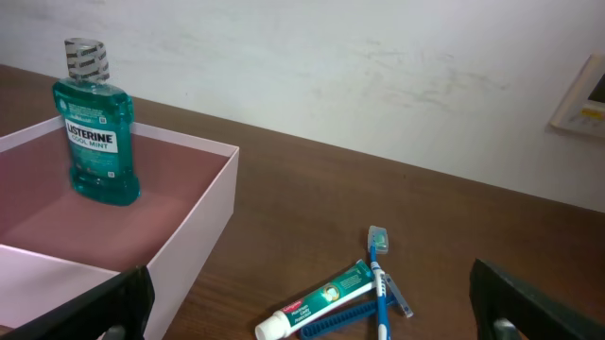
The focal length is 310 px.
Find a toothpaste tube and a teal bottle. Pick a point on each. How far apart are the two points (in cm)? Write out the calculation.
Toothpaste tube: pixel (354, 283), depth ≈ 30.8 cm
Teal bottle: pixel (93, 103), depth ≈ 29.1 cm
Difference in the image plane ≈ 30.9 cm
Depth difference = 30.8 - 29.1 = 1.7 cm
Straight-line distance = sqrt(difference in the image plane^2 + depth difference^2) = sqrt(30.9^2 + 1.7^2) = 30.9 cm
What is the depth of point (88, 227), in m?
0.322
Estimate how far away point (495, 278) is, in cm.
8.2
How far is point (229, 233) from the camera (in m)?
0.356
